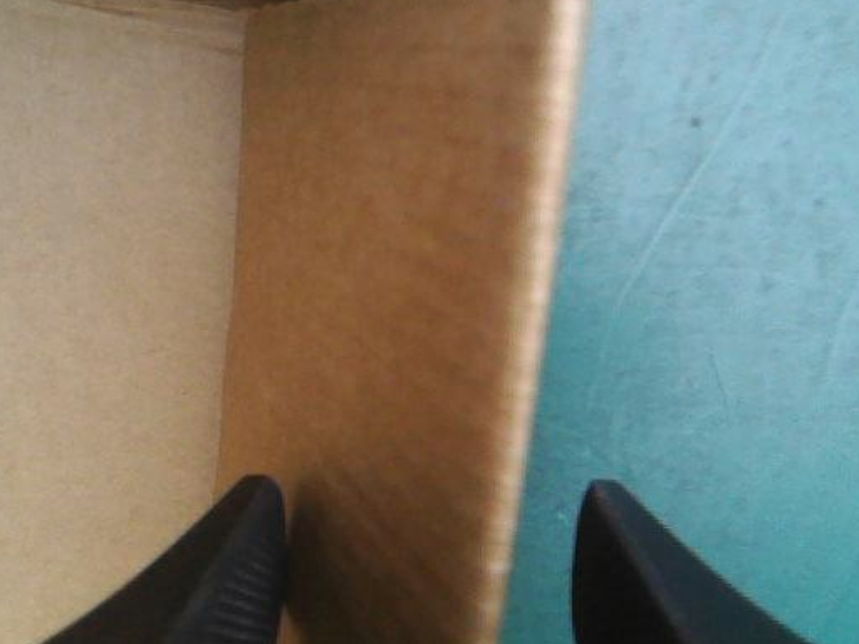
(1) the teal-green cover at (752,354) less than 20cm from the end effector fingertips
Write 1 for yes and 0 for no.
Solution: 1
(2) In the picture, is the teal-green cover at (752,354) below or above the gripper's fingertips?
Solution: above
